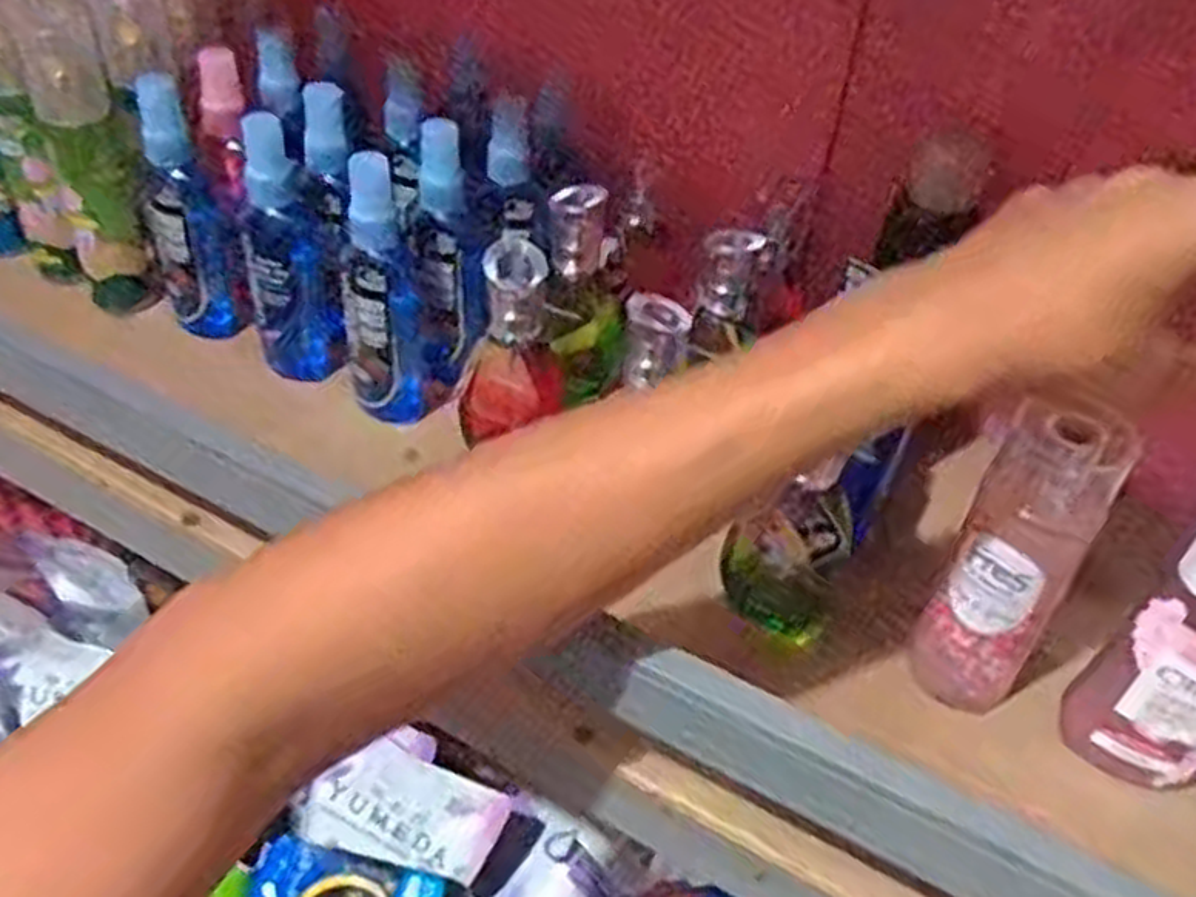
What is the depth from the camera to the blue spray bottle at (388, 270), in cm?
52.9
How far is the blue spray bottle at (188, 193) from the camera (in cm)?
56.9
